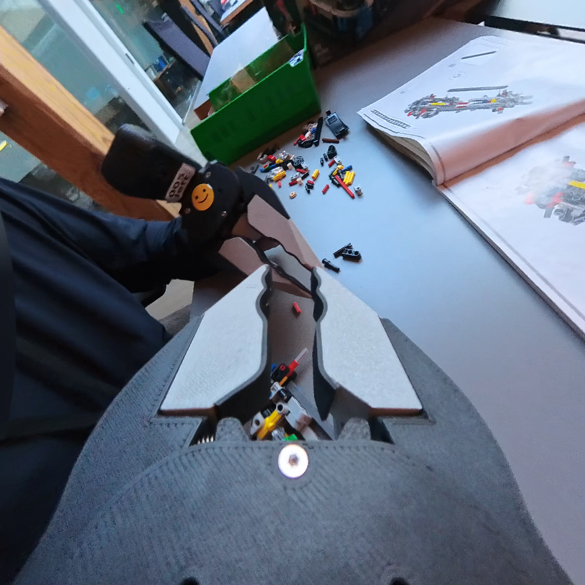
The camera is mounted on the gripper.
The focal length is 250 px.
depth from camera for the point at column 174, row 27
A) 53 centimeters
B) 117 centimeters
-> B
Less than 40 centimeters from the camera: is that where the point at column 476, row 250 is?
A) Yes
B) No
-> A
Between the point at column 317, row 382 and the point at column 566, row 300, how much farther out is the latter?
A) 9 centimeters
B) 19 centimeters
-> A
